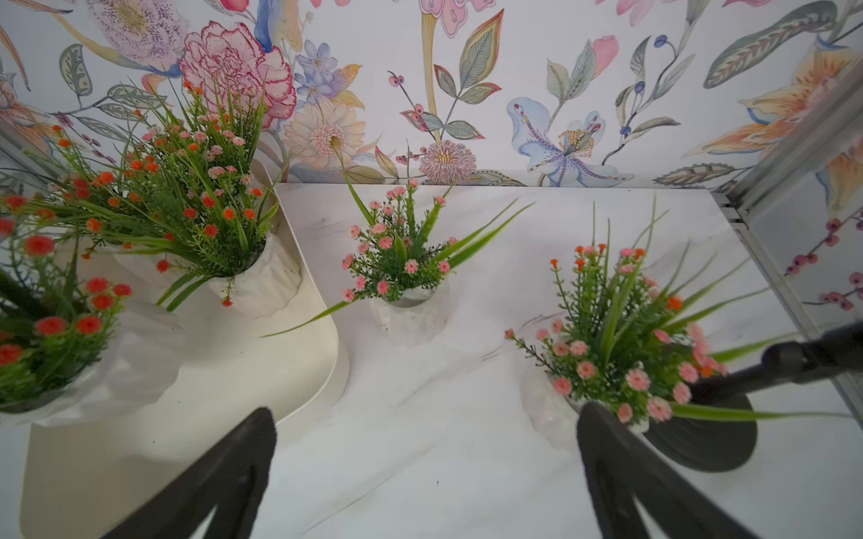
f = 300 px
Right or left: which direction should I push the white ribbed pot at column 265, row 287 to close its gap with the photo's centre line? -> right
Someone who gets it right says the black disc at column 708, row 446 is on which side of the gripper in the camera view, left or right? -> right
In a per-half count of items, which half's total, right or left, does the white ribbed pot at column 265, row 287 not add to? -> right
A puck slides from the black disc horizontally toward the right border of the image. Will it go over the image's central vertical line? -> no
